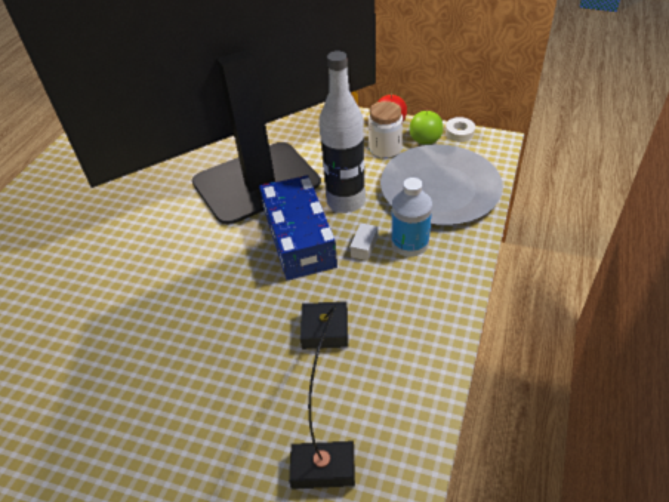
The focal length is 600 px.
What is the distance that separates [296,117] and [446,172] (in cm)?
37.7

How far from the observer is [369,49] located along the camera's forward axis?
1148 mm

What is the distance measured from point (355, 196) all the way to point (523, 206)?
1081mm

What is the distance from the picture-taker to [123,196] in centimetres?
120.9

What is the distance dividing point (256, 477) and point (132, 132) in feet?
1.899

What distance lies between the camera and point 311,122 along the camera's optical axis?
53.04 inches

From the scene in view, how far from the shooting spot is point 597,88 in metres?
2.477

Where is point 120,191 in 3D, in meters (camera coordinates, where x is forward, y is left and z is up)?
(1.219, 0.420, 0.117)

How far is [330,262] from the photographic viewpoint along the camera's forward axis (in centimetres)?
103.1

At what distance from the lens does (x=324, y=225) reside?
102.0 cm

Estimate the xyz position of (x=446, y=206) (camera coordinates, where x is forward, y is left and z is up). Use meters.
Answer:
(1.130, -0.212, 0.084)

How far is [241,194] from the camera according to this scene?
46.35 inches

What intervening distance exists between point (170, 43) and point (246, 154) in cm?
24.1

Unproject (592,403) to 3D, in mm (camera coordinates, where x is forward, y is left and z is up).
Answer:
(1217, -538, -318)

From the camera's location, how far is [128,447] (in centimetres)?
84.5

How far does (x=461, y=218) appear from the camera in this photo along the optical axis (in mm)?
1090
